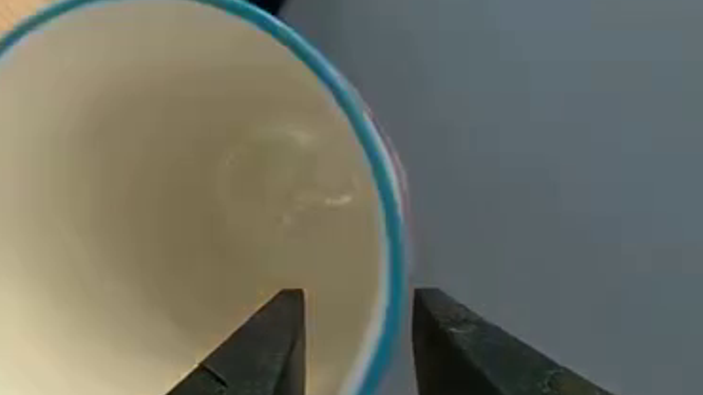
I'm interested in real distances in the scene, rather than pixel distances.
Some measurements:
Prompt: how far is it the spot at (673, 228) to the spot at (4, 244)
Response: Straight line: 0.180 meters.

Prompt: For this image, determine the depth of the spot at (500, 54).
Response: The camera is 0.199 meters from the spot at (500, 54).

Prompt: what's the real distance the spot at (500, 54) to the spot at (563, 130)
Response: Straight line: 0.031 meters.

